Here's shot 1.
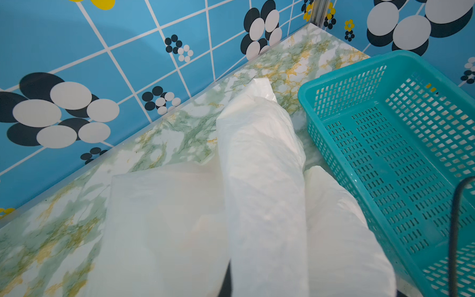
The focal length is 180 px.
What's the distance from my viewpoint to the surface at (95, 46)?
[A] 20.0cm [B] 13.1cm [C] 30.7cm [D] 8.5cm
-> [C] 30.7cm
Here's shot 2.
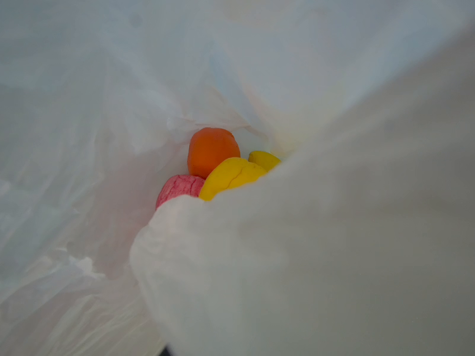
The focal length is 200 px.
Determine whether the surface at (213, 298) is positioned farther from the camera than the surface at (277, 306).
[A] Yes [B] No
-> [A] Yes
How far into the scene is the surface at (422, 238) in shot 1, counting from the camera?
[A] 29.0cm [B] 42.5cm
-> [A] 29.0cm
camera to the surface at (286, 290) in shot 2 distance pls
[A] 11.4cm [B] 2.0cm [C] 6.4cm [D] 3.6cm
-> [A] 11.4cm
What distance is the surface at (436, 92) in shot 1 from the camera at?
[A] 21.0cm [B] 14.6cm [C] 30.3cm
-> [C] 30.3cm
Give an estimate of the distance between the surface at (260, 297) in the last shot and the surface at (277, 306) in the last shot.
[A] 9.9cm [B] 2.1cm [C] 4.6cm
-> [C] 4.6cm
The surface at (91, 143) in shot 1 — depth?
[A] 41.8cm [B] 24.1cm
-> [A] 41.8cm
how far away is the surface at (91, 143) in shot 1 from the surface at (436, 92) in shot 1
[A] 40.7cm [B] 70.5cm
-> [B] 70.5cm
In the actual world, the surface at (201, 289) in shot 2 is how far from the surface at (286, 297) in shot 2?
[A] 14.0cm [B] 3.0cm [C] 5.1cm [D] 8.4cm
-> [C] 5.1cm
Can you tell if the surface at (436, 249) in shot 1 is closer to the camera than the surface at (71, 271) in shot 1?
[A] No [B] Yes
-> [B] Yes
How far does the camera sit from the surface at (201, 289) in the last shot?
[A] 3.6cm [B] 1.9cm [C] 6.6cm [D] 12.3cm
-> [D] 12.3cm
